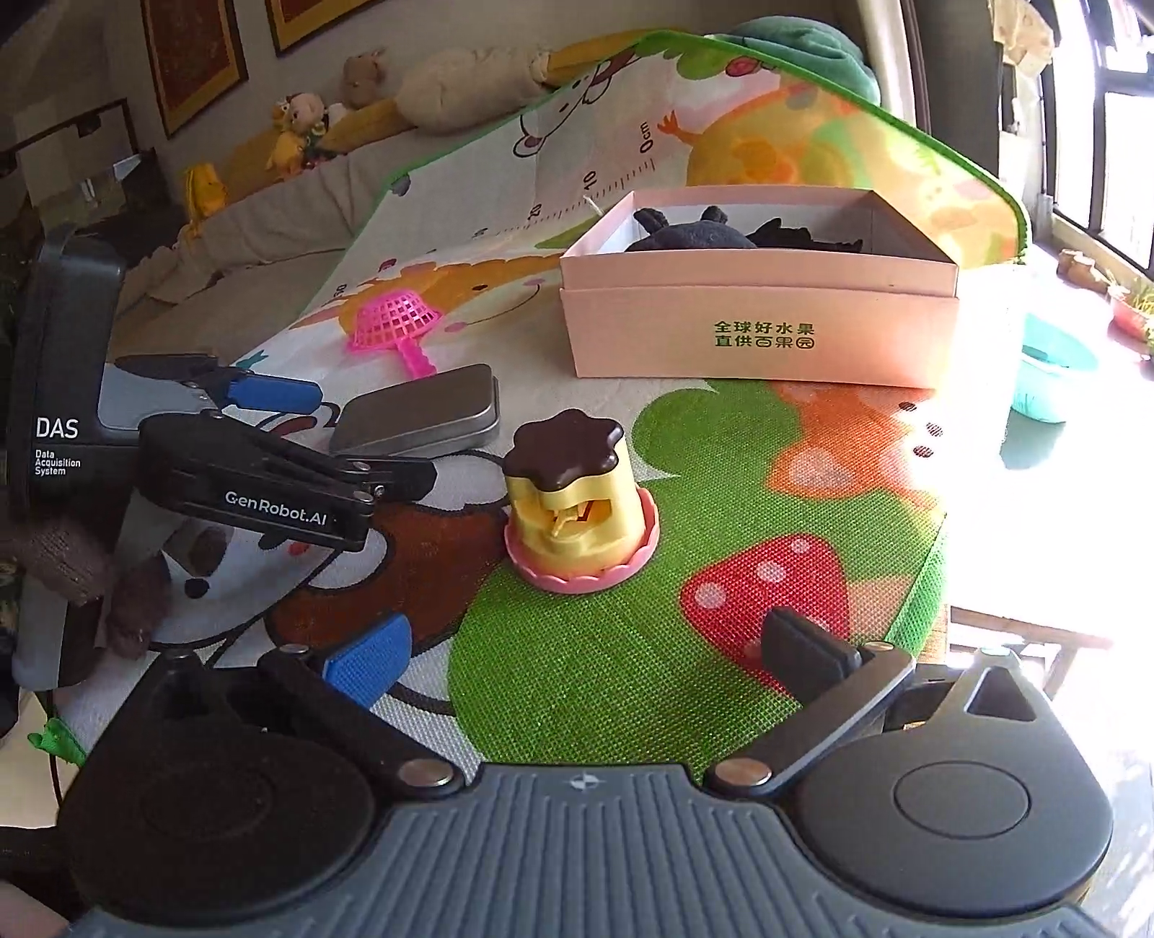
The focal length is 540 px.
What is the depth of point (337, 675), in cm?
9.2
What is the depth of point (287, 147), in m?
1.326
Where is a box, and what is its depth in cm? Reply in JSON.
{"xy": [871, 317], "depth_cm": 21.6}
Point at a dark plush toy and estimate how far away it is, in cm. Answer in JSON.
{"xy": [711, 232], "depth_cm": 25.2}
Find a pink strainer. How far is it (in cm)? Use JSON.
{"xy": [398, 317], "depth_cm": 37.3}
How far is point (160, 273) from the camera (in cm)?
153.6
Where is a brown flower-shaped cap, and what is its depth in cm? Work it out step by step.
Location: (567, 447)
Endpoints: (503, 470), (622, 429)
Span in pixels = √((622 - 503)² + (470 - 429)²) = 126 px
Actual span ≈ 3.9 cm
Depth = focal length × actual span / span in pixels = 540 × 3.9 / 126 = 16.7 cm
